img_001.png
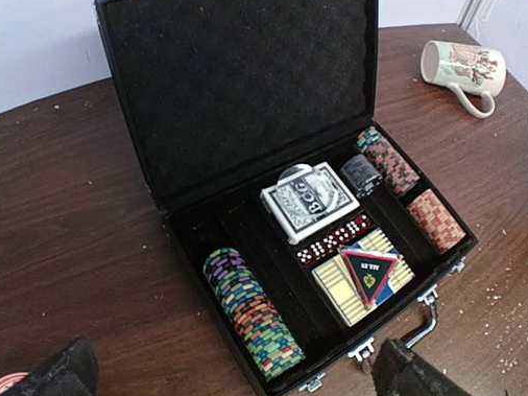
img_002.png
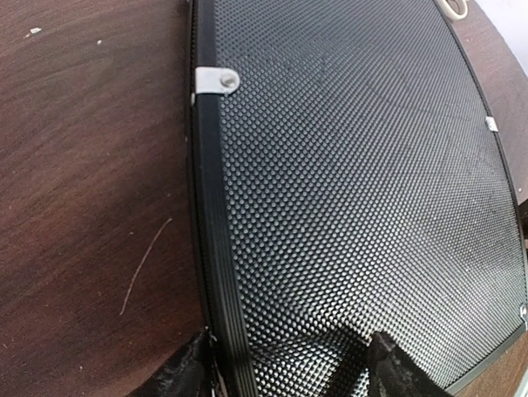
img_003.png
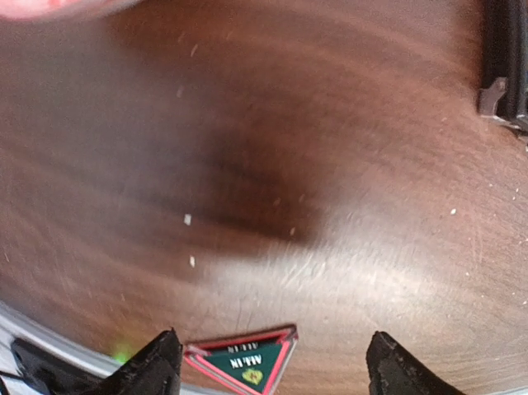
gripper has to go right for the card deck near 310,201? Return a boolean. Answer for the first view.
True
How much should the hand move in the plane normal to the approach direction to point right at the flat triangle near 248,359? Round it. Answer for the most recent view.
Left by 1 in / down by 2 in.
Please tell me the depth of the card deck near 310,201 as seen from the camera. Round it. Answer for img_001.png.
14 in.
